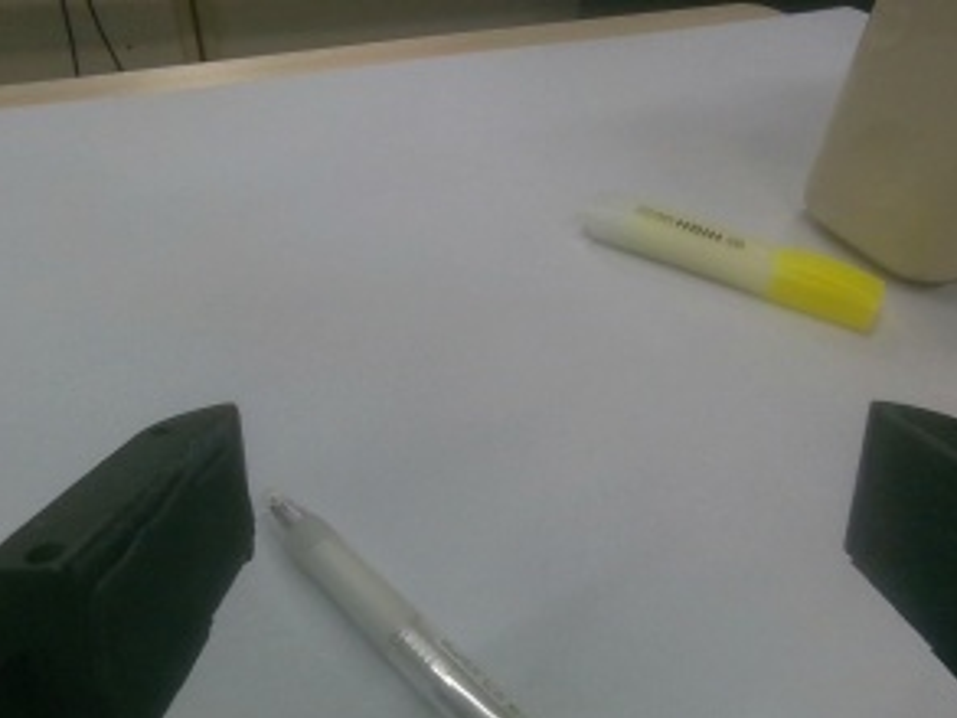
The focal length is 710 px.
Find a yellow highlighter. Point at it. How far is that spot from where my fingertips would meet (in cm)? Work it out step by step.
Where the fingertips would meet: pixel (540, 438), depth ≈ 11.4 cm
Yellow highlighter: pixel (805, 282), depth ≈ 26.8 cm
Ahead = object depth - fingertip depth = 26.8 - 11.4 = 15.4 cm
Right of the fingertips ≈ 11.4 cm
Down from the fingertips ≈ -4.9 cm
Straight-line distance = √(ahead² + right² + down²) = √(15.4² + 11.4² + (-4.9)²) = 19.8 cm
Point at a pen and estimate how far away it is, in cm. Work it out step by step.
Pixel: (462, 693)
Edge pixels: (399, 666), (435, 629)
Size in the image = √((435 - 399)² + (666 - 629)²) = 52 px
Actual size ≈ 1.1 cm
Depth = focal length × actual size / size in the image = 710 × 1.1 / 52 = 15.0 cm
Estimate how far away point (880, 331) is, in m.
0.27
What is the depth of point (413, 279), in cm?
27.2
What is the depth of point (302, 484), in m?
0.20
